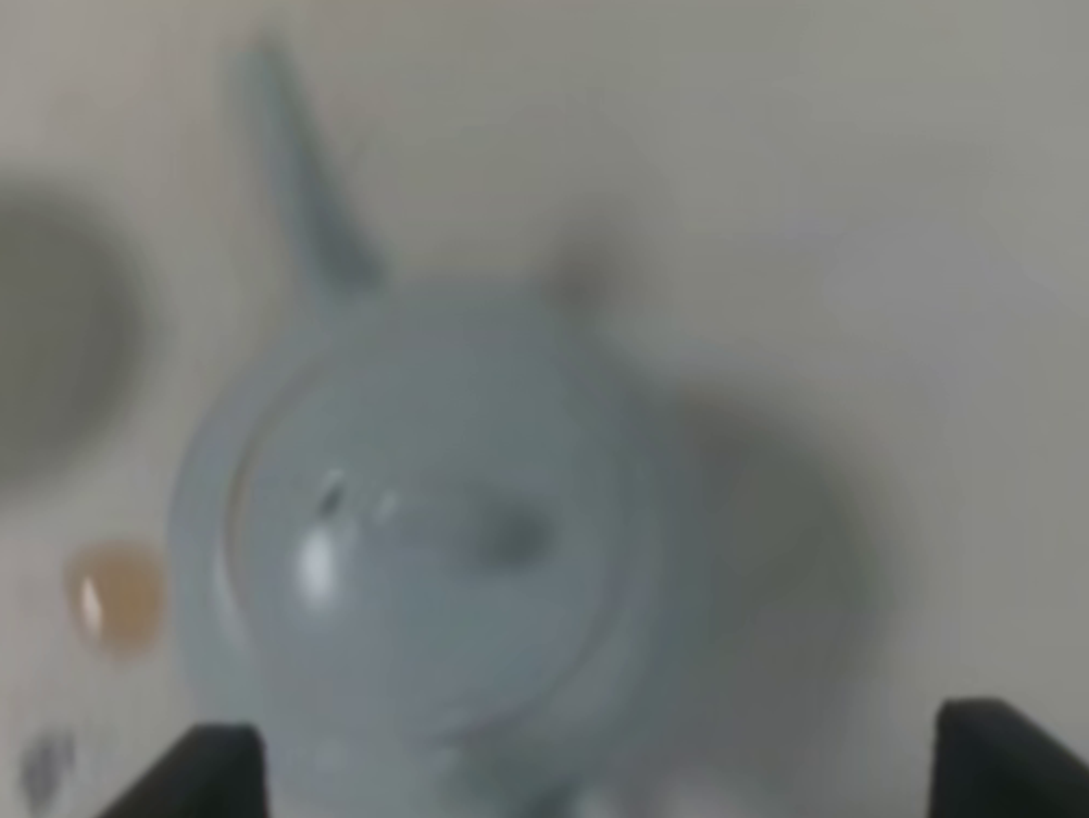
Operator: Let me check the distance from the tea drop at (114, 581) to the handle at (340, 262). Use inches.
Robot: Roughly 2.6 in.
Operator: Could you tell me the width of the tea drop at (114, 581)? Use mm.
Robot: Roughly 16 mm.
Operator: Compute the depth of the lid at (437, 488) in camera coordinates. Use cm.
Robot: Roughly 22.5 cm.
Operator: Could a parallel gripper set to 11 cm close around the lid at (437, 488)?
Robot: Yes.
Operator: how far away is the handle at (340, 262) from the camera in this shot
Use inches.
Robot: Roughly 9.2 in.
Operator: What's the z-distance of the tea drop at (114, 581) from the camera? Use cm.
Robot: Roughly 22.4 cm.
